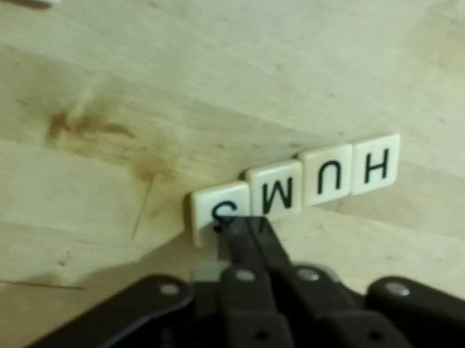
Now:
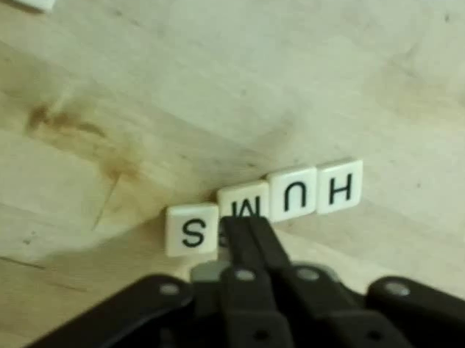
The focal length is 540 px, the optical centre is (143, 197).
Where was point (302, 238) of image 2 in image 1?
[354, 216]
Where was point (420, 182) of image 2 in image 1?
out of view
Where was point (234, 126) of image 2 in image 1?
[271, 106]
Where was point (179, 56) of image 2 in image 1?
[205, 35]
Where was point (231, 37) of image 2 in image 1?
[259, 7]
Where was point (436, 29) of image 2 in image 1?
out of view
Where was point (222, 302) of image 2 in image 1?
on the gripper
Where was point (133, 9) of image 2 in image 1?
out of view
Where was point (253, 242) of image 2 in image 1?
on the gripper
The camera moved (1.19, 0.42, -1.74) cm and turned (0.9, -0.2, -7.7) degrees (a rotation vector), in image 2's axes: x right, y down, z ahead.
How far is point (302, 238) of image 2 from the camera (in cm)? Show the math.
Match in image 1: (354, 216)
Lens distortion: small
With the camera's turn undone = (354, 216) rotated by (-0.9, 0.2, 7.7) degrees = (351, 253)
Shift in x = 351 - 302 = 49 px
Pixels from centre = 351 - 143 = 208 px
Depth = (focal length · move right - pixels from centre · move ahead) / shift = (540 · 1.19 - 208 · (-1.74)) / 49 = (642.6 - (-361.92)) / 49 = 1004.52 / 49 = 20.5 cm
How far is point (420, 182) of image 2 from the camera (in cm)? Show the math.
Match in image 1: out of view, so can't triangulate
Depth ≈ 21.2 cm
